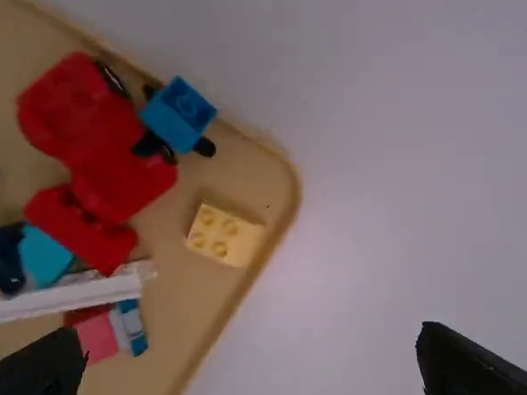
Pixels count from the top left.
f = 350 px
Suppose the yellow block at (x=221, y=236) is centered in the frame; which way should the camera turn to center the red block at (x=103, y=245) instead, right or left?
left
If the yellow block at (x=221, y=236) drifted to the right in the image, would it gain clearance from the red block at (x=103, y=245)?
yes
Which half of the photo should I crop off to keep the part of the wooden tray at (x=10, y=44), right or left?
right
